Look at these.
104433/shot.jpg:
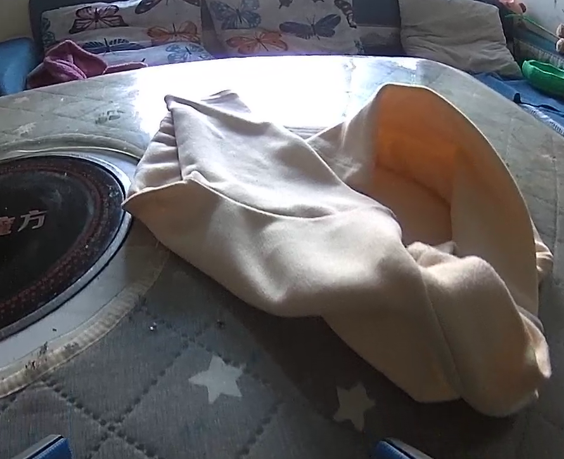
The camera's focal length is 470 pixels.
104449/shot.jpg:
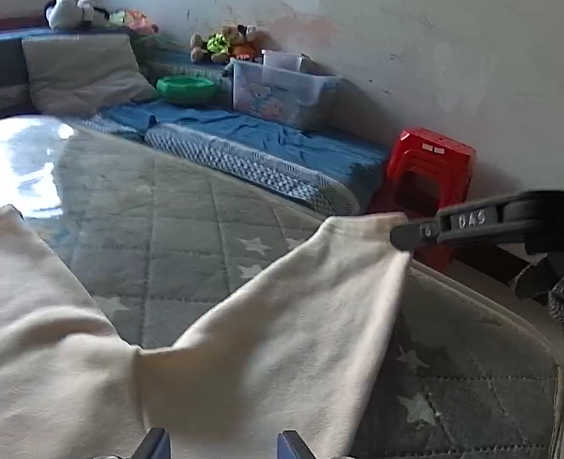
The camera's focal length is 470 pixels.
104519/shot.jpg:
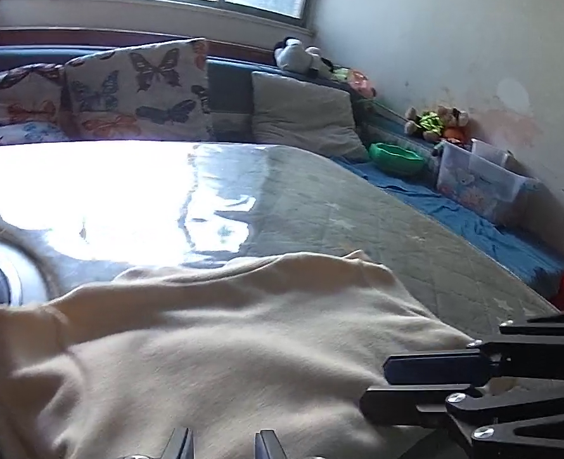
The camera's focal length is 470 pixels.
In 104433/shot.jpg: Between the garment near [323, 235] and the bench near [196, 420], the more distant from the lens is the garment.
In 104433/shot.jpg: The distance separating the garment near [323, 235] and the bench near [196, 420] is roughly 4.1 inches.
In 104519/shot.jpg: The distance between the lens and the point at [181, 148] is 24.3 inches.
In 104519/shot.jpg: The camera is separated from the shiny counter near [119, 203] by 16.1 inches.
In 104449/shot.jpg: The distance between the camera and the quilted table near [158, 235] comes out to 13.1 inches.
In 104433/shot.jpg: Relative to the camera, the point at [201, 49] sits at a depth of 65.1 inches.
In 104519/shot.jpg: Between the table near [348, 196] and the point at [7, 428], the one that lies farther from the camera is the table near [348, 196].
